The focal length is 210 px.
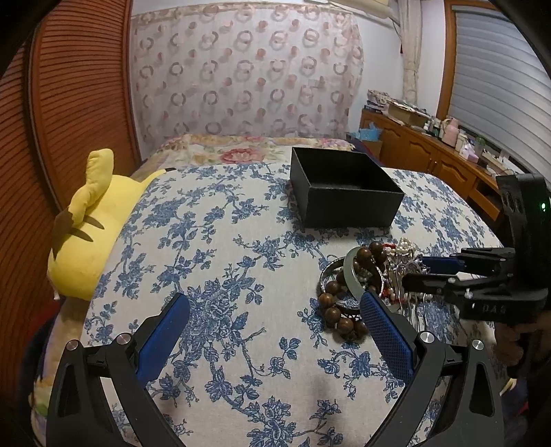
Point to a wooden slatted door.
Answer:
[69, 102]

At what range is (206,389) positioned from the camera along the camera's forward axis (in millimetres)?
120

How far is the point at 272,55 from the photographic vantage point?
1.471m

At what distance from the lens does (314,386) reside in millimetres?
126

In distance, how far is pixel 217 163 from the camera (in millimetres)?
1037

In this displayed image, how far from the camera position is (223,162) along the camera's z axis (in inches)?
42.01

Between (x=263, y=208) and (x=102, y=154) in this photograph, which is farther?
(x=102, y=154)

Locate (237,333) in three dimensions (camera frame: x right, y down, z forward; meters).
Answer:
(-0.031, 0.081, 0.158)

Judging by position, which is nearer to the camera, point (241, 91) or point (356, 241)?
point (356, 241)

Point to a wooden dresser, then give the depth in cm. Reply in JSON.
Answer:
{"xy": [430, 151], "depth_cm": 119.8}

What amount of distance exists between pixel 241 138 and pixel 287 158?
1.464 ft

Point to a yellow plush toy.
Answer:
[90, 226]

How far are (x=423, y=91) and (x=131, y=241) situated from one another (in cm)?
250.7

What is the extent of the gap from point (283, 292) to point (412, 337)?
0.135 m

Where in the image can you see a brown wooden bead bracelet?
(339, 305)

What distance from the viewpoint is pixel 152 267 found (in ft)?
0.654

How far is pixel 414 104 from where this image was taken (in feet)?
4.971

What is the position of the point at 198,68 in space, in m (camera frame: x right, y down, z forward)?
(-0.714, -1.549, 1.433)

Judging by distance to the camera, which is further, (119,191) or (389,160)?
(389,160)

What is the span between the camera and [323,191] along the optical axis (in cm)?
22.0

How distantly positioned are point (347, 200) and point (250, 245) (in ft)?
0.395

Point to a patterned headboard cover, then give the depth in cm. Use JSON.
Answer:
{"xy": [248, 69], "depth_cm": 153.9}
